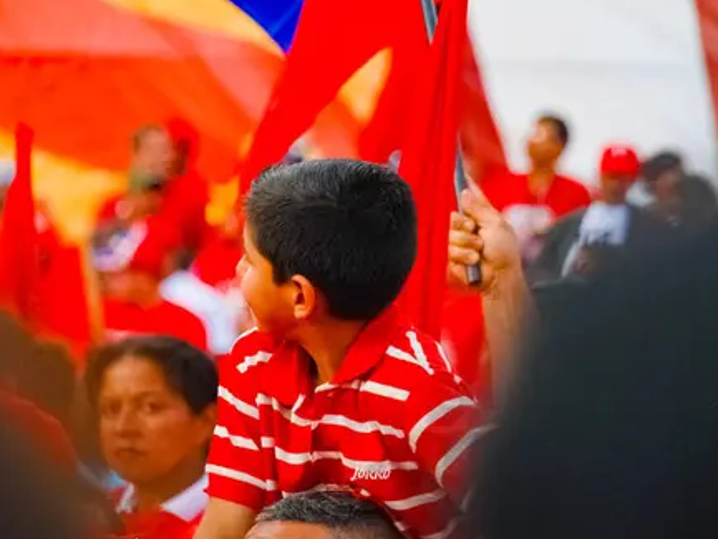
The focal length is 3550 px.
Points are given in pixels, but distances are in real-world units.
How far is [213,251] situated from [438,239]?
681cm

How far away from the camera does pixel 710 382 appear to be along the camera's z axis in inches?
65.1

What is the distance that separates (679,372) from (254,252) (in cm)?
306

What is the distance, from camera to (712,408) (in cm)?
166

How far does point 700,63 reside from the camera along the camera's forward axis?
47.3ft

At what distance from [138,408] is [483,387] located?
5.67ft

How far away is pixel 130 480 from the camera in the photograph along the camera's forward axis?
665 cm

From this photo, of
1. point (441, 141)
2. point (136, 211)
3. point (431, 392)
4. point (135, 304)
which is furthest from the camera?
point (136, 211)

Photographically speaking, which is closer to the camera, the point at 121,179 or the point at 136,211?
the point at 136,211

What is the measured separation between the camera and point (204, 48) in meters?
15.7

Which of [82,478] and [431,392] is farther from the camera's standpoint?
[431,392]

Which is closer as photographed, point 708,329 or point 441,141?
point 708,329

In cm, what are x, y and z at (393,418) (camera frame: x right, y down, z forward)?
(4, 19, 454)

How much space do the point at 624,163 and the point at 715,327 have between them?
1047 cm

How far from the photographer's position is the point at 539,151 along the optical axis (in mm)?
13027

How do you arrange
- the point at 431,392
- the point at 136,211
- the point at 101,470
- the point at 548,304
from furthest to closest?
the point at 136,211, the point at 101,470, the point at 431,392, the point at 548,304

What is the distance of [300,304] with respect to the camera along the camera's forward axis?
4636 mm

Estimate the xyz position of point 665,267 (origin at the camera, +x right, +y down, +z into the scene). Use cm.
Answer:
(14, 0, 166)

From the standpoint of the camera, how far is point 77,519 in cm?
157

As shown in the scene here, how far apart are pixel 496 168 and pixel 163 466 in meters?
6.24

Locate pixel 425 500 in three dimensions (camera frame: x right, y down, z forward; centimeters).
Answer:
(9, 30, 460)

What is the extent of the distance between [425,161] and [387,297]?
1.13m

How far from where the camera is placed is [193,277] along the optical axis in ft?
39.1
